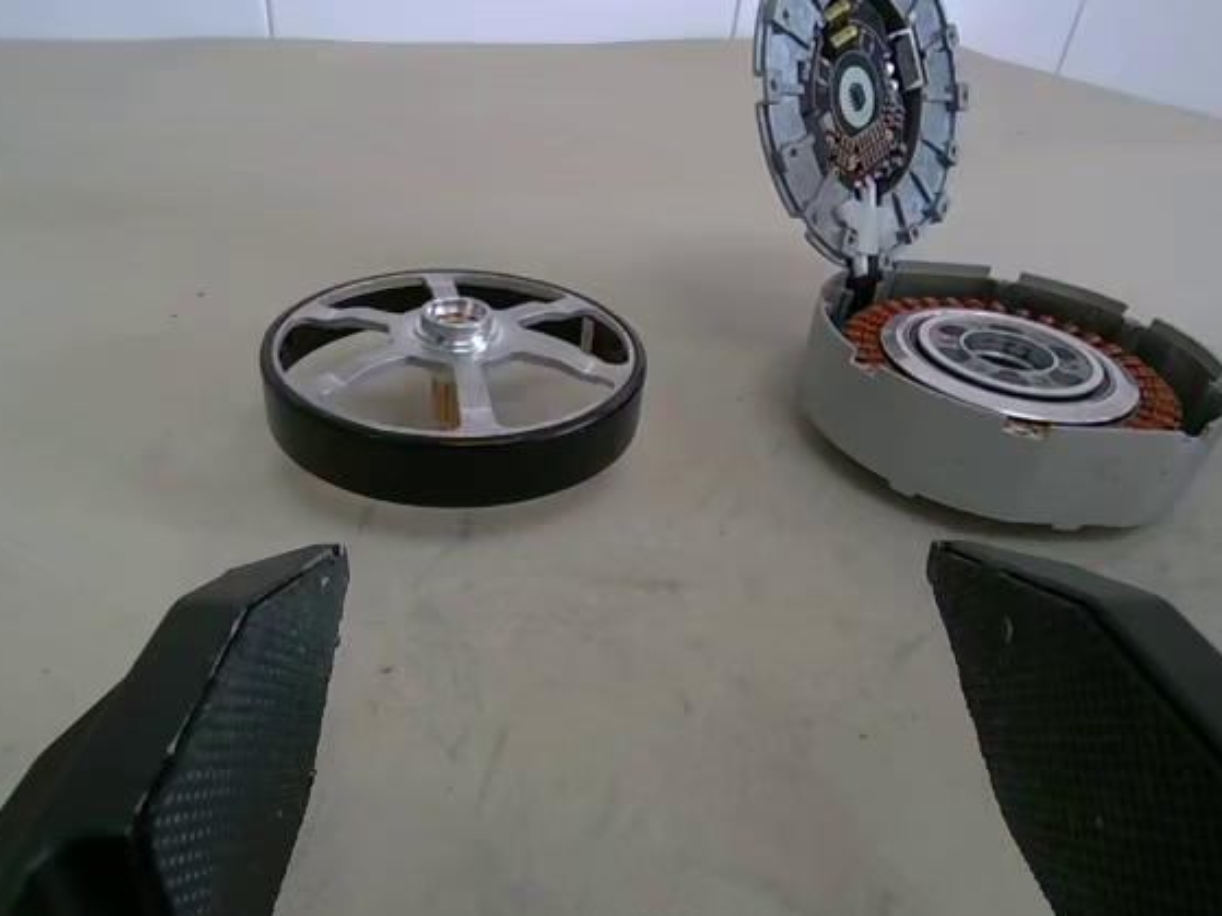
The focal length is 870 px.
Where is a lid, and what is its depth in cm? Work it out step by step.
Location: (862, 106)
Opposite edges: (759, 120), (958, 120)
Apparent span = 958 - 759 = 199 px
Physical span ≈ 5.4 cm
Distance = focal length · physical span / apparent span = 870 · 5.4 / 199 = 23.6 cm
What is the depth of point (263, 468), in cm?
19.9
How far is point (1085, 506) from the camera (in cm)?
19.1
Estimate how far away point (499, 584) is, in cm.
17.2
